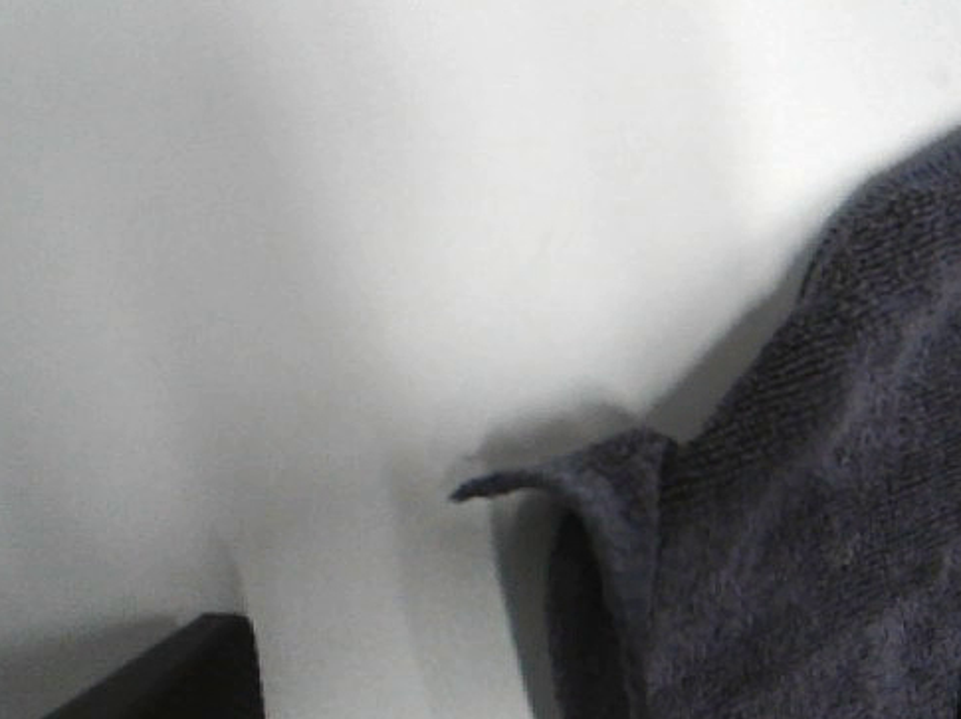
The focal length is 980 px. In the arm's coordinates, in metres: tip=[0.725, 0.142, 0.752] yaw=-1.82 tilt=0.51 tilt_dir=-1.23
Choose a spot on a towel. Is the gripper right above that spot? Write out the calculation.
Towel: at (617, 510)
Spot straight below the gripper: (538, 629)
Offset right in the image ≈ 0.005 m
Offset up in the image ≈ 0.019 m
Image right, in the arm's axes = (cos(yaw), sin(yaw)) = (cos(-1.82), sin(-1.82)) = (-0.247, -0.969)
Image up, in the arm's axes = (-sin(yaw), cos(yaw)) = (0.969, -0.247)
Move = offset right × image right + offset up × image up = 0.005 × (-0.247, -0.969) + 0.019 × (0.969, -0.247) = (0.017, -0.010) m
New position = tip + move = (0.725, 0.142) + (0.017, -0.010) = (0.742, 0.132) m
Distance to move = √(0.017² + (-0.010)²) = 0.01972 m
Lined up (within 0.02 m)? 0.01972 < 0.02, so yes
